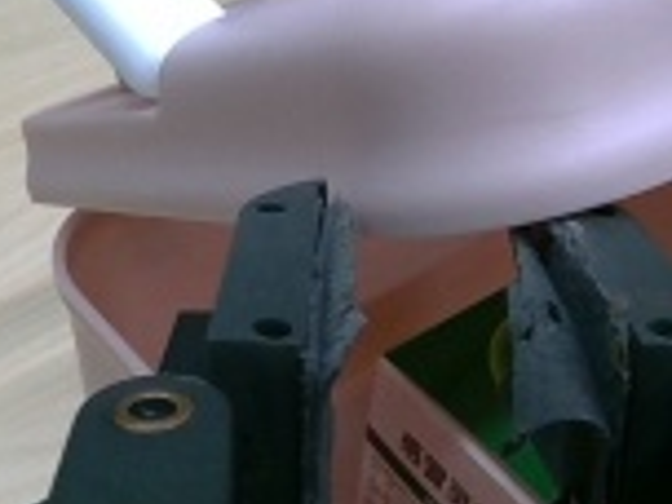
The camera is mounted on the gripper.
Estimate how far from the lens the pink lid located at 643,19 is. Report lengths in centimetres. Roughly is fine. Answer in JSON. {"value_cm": 10}
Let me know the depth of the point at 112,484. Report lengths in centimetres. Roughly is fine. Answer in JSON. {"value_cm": 6}
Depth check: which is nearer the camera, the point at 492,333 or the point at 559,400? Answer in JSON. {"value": "point at 559,400"}
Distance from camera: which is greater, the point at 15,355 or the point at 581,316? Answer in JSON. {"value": "point at 15,355"}
